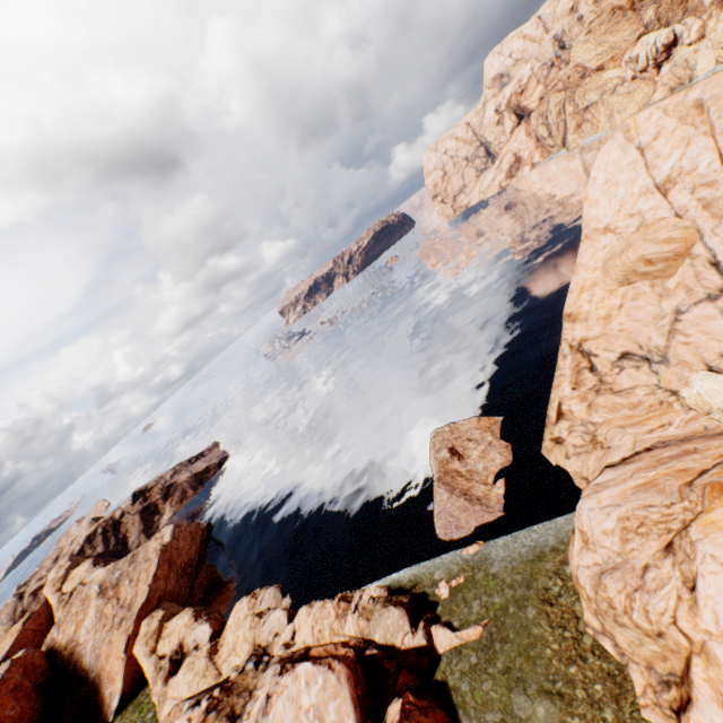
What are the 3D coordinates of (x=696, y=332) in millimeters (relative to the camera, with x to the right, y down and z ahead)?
(20051, -1724, 21641)

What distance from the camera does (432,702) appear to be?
65.0 feet

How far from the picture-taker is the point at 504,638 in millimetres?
20875

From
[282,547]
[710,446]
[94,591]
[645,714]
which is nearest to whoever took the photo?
[645,714]

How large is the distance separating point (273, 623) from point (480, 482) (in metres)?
23.5

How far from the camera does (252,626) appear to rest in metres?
34.4

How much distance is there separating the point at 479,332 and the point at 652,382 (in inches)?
1258

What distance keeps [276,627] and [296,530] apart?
14.3 m

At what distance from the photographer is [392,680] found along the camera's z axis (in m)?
21.9

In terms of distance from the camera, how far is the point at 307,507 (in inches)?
1978

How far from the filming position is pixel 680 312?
73.8ft

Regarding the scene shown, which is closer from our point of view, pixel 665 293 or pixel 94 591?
pixel 665 293

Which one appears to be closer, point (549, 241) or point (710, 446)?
point (710, 446)

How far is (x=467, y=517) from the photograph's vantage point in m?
31.7

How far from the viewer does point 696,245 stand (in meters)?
20.8

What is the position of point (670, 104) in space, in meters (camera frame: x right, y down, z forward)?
(17.72, -14.74, 20.73)

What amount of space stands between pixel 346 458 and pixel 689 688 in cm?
4336

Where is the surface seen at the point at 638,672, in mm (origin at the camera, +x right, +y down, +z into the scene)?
(12119, 13600, 15797)

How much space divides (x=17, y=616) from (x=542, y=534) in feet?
349

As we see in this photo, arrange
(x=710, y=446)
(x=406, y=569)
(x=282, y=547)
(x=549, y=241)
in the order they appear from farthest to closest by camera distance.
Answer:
(x=549, y=241)
(x=282, y=547)
(x=406, y=569)
(x=710, y=446)

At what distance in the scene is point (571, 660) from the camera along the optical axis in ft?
59.0

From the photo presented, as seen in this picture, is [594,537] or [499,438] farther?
[499,438]

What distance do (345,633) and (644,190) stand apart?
36.4 m
